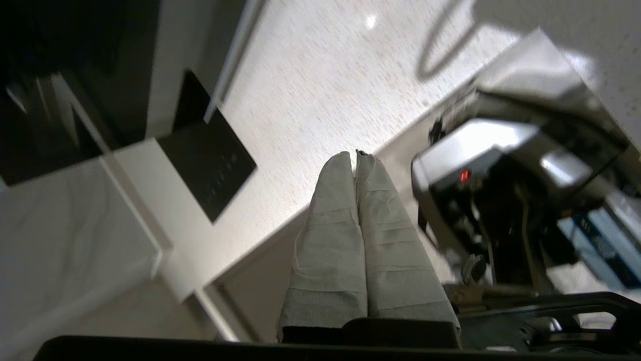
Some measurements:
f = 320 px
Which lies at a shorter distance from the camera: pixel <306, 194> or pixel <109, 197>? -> Pixel <306, 194>.
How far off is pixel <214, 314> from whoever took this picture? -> Approx. 44.5in.
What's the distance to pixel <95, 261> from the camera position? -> Approx. 40.2in.
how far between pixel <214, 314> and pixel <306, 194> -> Approx. 34.7in.
